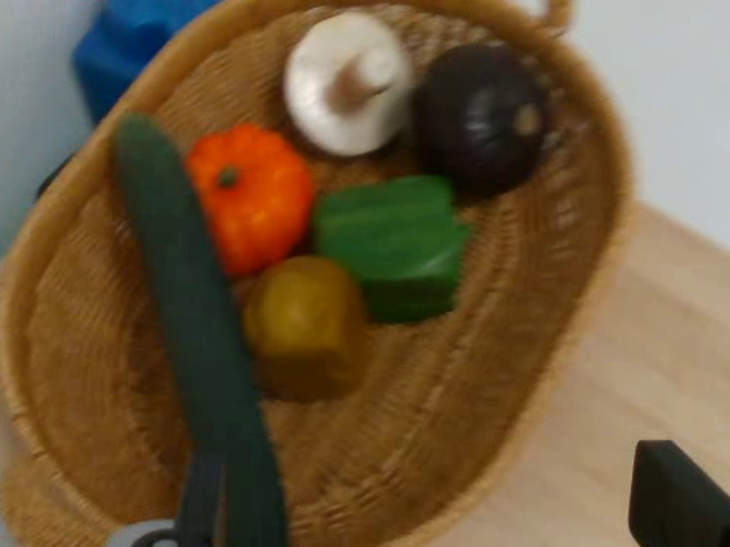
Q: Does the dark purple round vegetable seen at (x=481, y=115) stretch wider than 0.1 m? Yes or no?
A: no
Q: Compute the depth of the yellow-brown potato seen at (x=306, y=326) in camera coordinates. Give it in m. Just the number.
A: 0.416
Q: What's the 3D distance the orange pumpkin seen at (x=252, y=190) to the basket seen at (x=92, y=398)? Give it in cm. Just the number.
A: 13.9
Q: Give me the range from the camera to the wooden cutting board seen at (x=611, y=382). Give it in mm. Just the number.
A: 500
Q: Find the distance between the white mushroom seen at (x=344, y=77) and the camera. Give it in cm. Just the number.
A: 50.8
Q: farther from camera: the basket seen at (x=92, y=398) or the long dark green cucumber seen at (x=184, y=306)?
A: basket
